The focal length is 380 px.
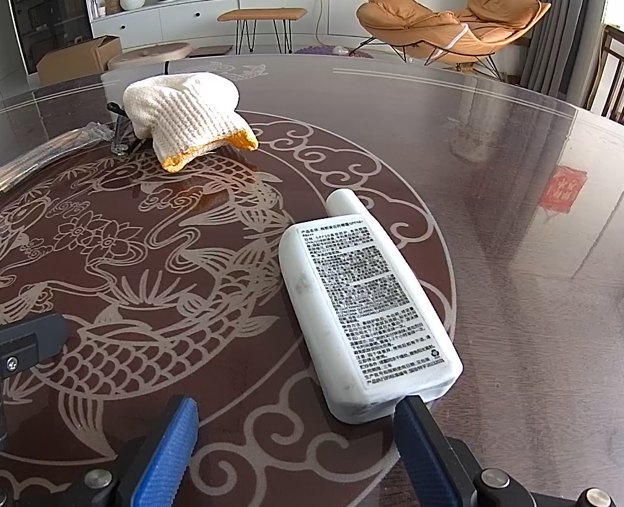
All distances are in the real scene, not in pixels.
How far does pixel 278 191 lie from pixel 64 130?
246 millimetres

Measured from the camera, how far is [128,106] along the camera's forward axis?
0.224 meters

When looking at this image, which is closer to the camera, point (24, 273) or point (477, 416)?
point (477, 416)

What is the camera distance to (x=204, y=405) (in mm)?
120

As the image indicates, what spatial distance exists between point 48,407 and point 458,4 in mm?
3029

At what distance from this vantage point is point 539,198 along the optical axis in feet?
0.749

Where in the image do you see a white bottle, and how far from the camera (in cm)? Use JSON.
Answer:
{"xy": [364, 308], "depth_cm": 13.3}

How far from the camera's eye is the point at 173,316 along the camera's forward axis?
147 millimetres

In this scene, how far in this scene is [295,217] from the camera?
7.63 inches

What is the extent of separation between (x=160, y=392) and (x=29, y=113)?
44.2 cm

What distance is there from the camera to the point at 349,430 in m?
0.116

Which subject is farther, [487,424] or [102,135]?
[102,135]

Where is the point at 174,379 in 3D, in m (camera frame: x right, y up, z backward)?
(-0.050, -0.045, -0.126)

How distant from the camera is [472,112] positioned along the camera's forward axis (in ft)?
1.076

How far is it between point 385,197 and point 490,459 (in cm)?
14.6

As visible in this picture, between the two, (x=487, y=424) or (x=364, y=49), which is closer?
(x=487, y=424)

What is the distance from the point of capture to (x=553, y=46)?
1757 millimetres

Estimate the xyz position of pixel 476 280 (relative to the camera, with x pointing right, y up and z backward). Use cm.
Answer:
(7.8, -1.1, -16.9)
